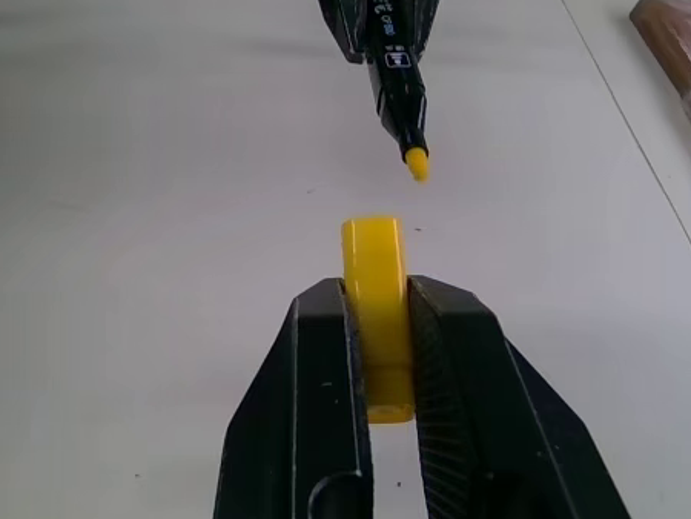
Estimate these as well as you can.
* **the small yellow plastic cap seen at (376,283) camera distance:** 10 centimetres
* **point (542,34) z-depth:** 40 centimetres
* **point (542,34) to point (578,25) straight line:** 3 centimetres
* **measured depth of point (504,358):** 7 centimetres
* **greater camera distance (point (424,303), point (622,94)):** Point (622,94)
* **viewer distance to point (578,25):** 40 centimetres
